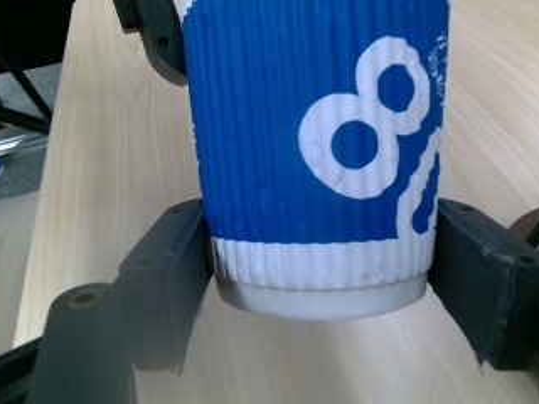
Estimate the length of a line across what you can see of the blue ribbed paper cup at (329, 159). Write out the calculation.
Actual size: about 5.0 cm
Opposite edges: (197, 159), (437, 159)
Size in pixels = 437 - 197 = 240 px
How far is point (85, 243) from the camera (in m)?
0.218
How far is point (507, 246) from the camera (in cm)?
7.2
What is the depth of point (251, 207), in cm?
7.3
